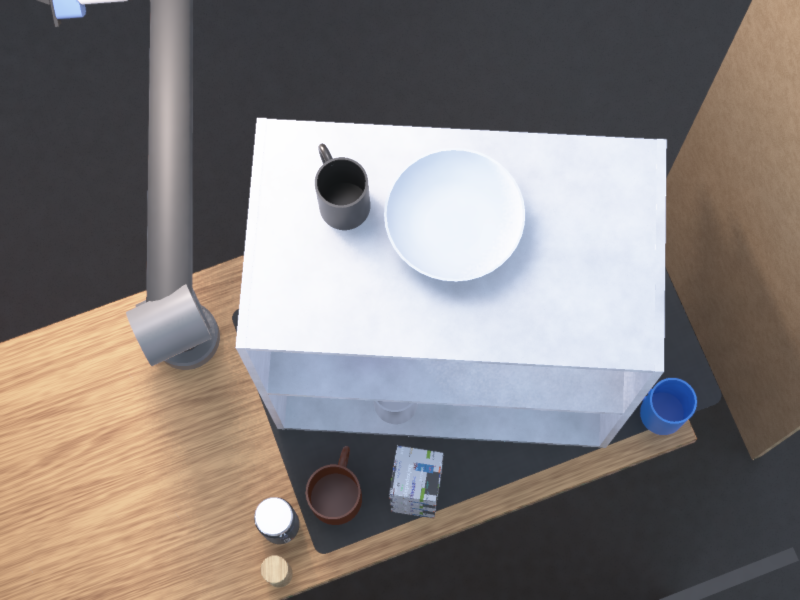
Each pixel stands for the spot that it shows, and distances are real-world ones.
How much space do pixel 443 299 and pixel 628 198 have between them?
27.0 centimetres

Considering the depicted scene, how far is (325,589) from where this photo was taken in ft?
9.714

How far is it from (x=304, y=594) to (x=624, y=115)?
4.220ft

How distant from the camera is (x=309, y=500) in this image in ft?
7.209

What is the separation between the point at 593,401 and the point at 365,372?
1.065 ft

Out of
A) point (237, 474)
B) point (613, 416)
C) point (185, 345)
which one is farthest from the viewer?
point (237, 474)

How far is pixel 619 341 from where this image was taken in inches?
68.83

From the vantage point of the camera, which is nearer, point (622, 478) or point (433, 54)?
point (622, 478)

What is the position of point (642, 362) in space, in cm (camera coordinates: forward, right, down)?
(174.1, 29.7, 7.7)

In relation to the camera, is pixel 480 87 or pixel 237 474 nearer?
pixel 237 474

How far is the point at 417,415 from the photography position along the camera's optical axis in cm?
227.4

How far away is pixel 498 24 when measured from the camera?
3304 millimetres

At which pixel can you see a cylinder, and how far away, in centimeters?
[276,571], 213.6 centimeters

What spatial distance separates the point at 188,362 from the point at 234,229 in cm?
93.5

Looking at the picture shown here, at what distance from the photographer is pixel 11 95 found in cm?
327.0

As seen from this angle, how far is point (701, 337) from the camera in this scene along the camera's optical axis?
120.68 inches

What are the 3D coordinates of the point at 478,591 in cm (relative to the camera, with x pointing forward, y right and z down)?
(295.6, 16.3, 60.7)

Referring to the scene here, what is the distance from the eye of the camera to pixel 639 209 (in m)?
1.794
